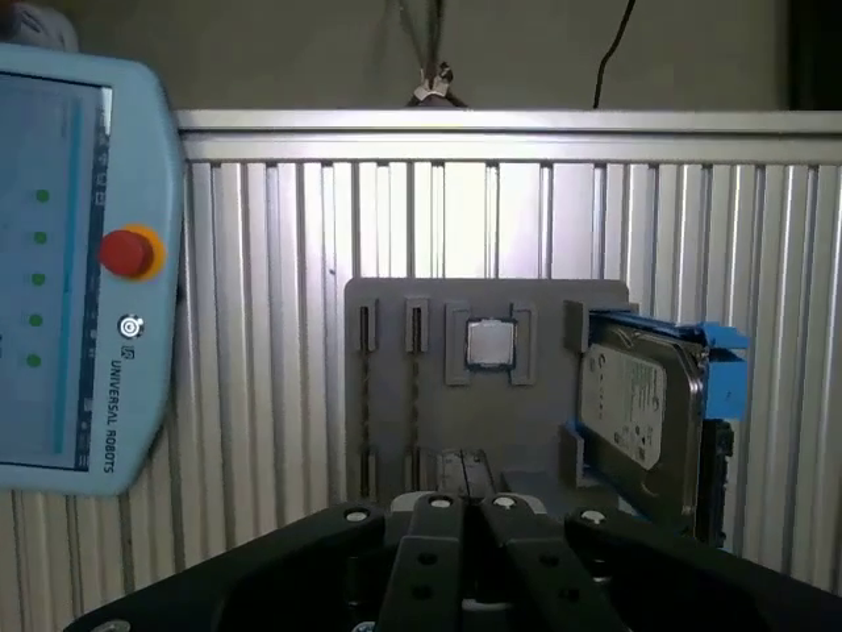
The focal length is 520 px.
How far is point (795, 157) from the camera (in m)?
0.376
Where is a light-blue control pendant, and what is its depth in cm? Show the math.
Pixel: (66, 263)
Edge pixels: (91, 55), (91, 494)
Apparent span = 494 - 55 = 439 px
Actual span ~ 29.1 cm
Depth = focal length * actual span / apparent span = 520 * 29.1 / 439 = 34.5 cm
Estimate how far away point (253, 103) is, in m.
1.137
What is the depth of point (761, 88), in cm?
117.3
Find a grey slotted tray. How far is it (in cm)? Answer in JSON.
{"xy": [396, 307], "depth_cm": 37.1}
